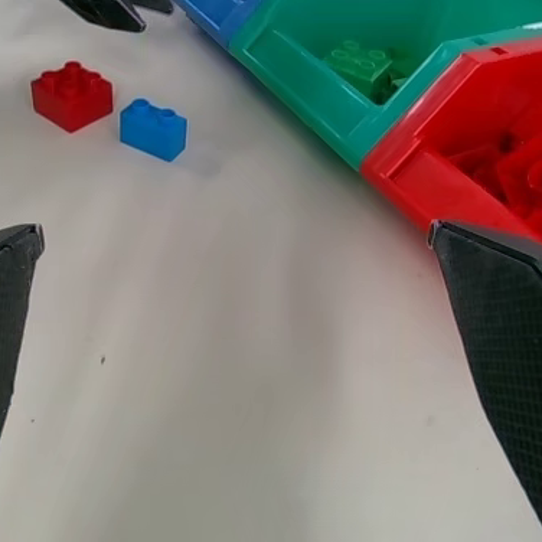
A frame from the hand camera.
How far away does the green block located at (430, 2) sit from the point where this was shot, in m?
approximately 0.383 m
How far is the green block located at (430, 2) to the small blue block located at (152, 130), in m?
approximately 0.222 m
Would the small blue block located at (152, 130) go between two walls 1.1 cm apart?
nope
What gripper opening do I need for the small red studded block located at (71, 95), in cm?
approximately 4.1 cm
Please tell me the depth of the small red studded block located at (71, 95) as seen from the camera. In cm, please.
approximately 29.9 cm
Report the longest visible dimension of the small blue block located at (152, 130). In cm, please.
approximately 3.6 cm
